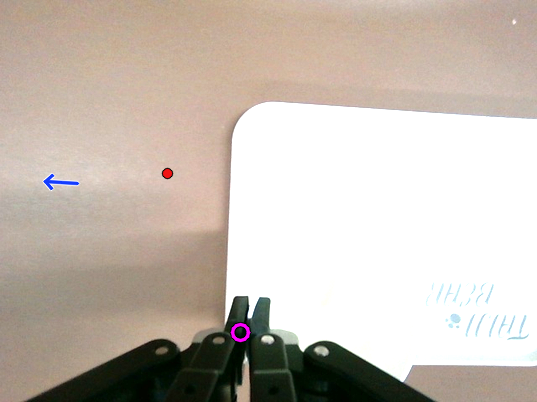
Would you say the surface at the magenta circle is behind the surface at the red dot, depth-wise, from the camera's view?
No.
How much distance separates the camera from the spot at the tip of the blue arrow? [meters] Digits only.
0.269
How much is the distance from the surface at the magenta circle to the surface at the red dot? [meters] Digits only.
0.181
